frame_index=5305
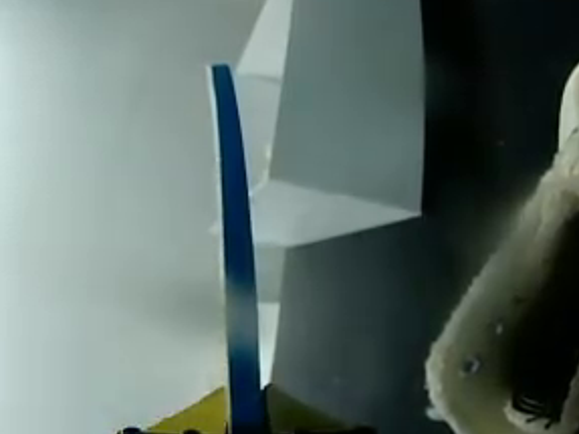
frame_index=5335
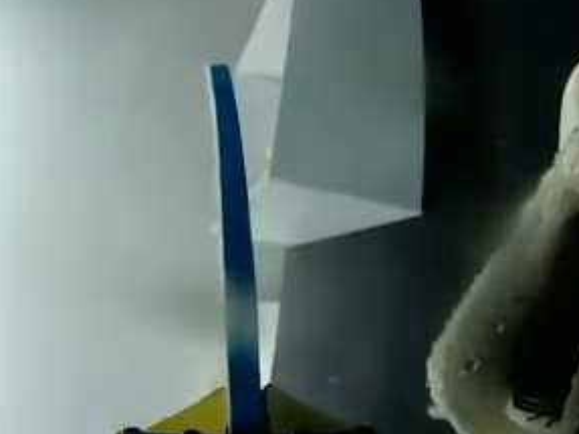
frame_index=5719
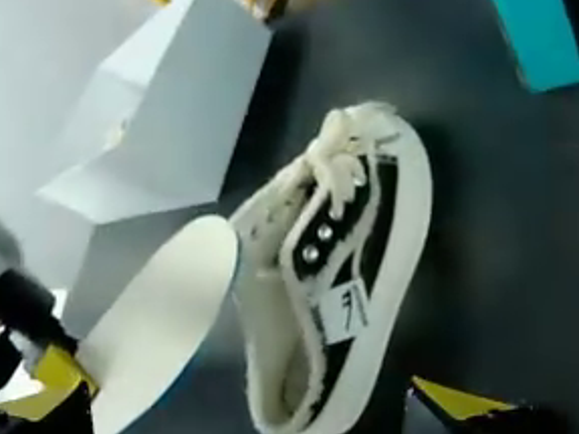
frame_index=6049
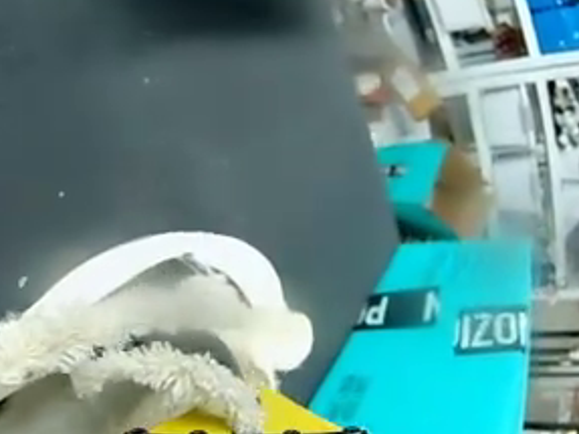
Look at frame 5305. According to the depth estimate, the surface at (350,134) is 35 cm from the camera.
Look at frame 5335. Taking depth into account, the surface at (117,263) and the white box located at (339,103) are 129 cm apart.
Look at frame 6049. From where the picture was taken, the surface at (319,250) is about 34 cm away.
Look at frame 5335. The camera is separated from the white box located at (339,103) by 35 cm.
